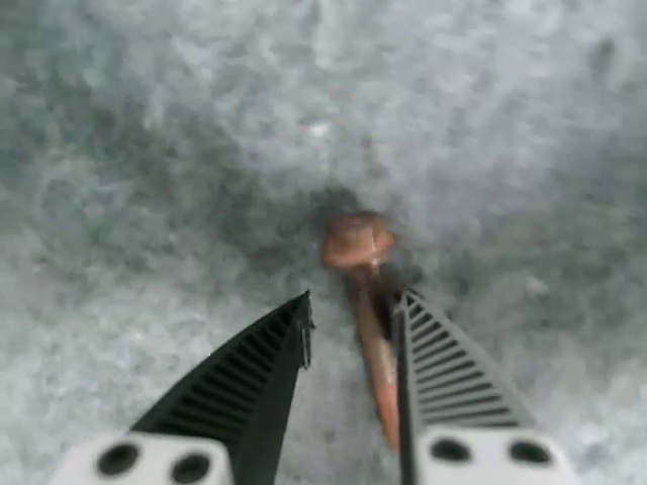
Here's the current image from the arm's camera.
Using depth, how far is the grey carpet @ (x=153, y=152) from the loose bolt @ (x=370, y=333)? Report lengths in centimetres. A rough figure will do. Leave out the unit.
8
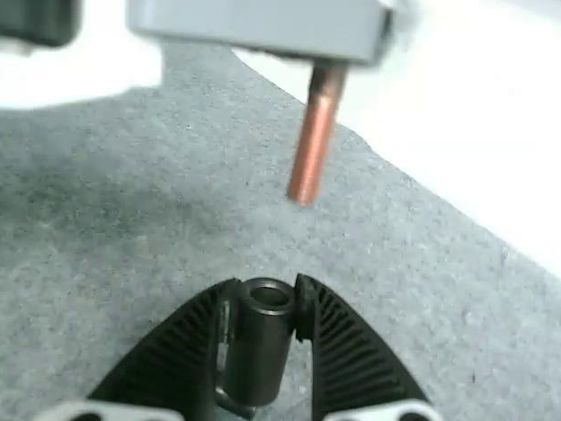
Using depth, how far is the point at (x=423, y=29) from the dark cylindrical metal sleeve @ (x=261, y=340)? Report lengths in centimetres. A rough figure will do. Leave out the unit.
43
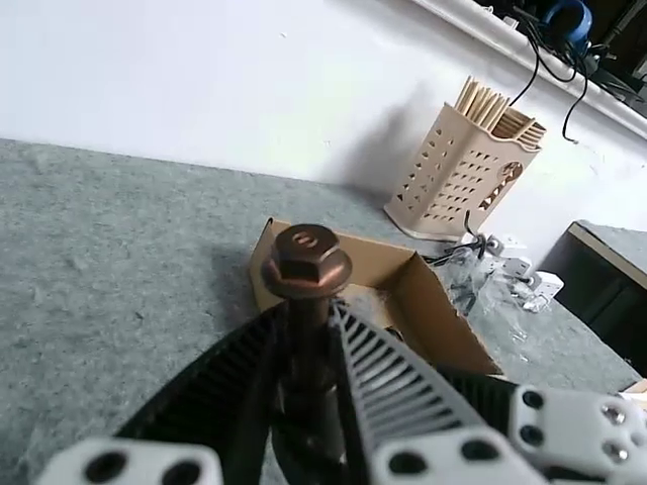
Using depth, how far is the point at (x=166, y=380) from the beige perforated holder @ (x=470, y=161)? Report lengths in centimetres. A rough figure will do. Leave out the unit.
43
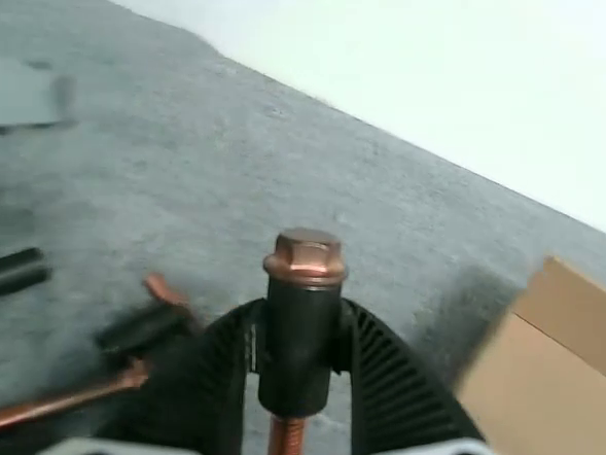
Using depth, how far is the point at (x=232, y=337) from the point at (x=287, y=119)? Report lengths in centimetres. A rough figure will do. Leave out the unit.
33
